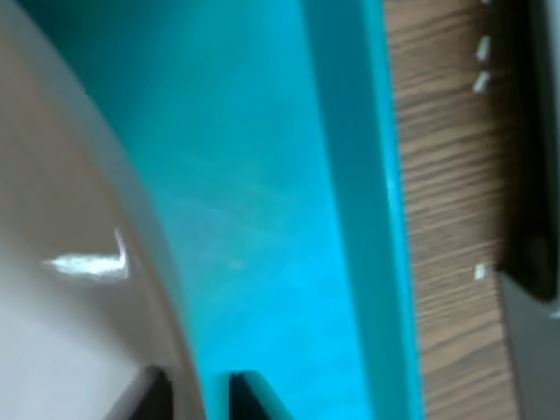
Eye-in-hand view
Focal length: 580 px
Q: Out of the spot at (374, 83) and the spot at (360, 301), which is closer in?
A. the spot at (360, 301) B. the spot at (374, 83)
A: B.
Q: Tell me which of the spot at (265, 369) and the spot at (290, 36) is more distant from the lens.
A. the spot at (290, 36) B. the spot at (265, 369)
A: B.
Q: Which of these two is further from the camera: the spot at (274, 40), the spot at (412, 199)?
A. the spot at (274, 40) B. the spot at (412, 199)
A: B.
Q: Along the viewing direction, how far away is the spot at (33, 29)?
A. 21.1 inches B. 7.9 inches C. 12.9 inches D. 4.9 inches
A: D.
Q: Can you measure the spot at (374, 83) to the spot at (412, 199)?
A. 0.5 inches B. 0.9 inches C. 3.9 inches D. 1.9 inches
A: D.
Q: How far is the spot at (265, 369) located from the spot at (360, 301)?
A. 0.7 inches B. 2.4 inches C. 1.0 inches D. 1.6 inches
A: D.
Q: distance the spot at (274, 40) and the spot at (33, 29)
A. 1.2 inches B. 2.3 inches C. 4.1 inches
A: B.
